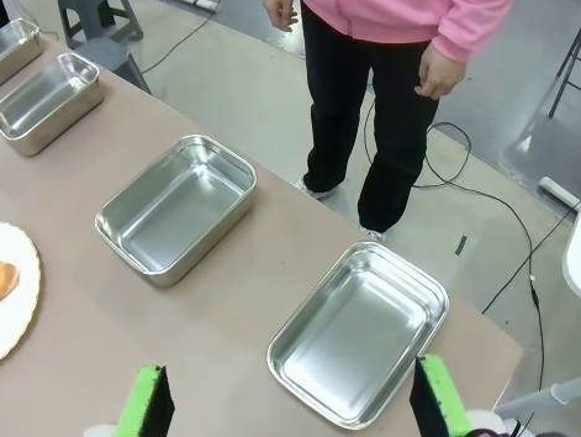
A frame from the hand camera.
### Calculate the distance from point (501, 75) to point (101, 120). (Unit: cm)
It comes to 210.7 centimeters.

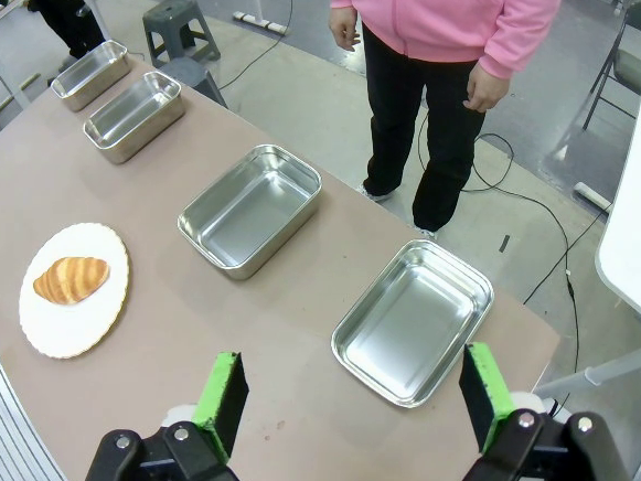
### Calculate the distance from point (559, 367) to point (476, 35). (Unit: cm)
It comes to 120.8 centimeters.

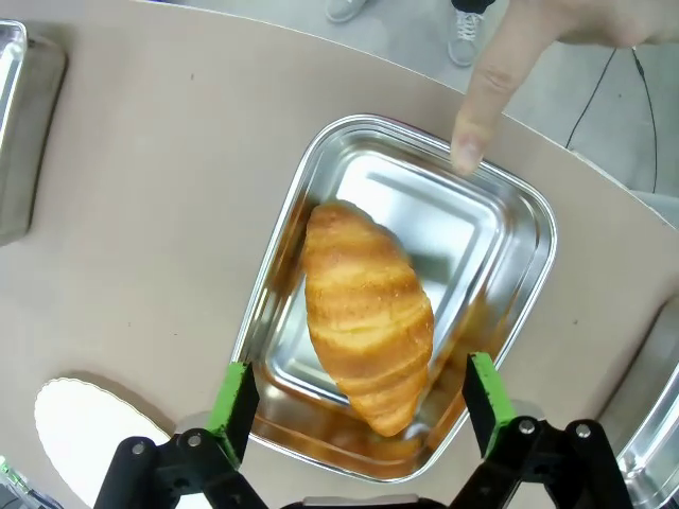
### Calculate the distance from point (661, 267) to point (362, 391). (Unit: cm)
It comes to 23.2 centimeters.

